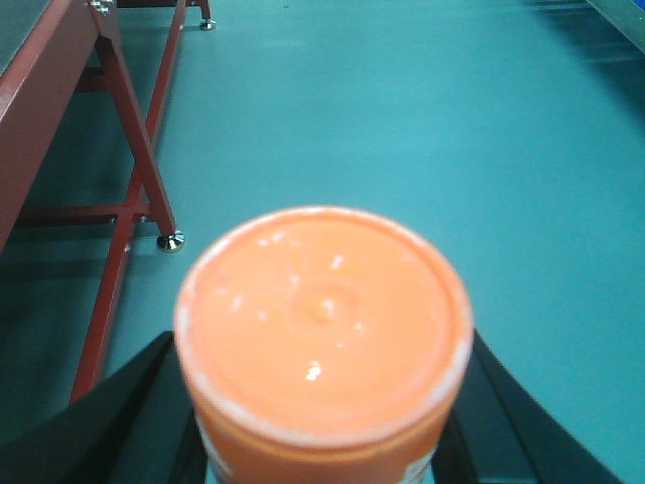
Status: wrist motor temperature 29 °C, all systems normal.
(1) which one is more distant the surface at (485, 280) or the surface at (475, 344)
Solution: Between the surface at (485, 280) and the surface at (475, 344), the more distant from the lens is the surface at (485, 280).
(2) What's the depth to the orange-topped round container located at (323, 313)? In m, please. Roughly is fine.
Solution: The camera is separated from the orange-topped round container located at (323, 313) by 0.1 m.
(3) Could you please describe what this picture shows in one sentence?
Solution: A round object with a shiny orange end is held up close to the camera between dark gripper fingers, above a teal floor with a dark red frame standing on the left.
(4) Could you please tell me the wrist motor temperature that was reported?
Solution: The reported wrist motor temperature is 29 °C.
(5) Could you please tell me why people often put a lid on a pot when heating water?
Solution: A lid keeps the heat in, so the water boils sooner.
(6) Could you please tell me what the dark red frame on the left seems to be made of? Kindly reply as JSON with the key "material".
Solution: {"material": "metal"}
(7) Give me the direct distance from the surface at (582, 79) to the orange-topped round container located at (323, 313). In m, please. Roughly is fine.
Solution: The distance from the surface at (582, 79) to the orange-topped round container located at (323, 313) is 2.3 m.
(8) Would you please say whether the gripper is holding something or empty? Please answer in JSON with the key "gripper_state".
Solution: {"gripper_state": "holding something"}
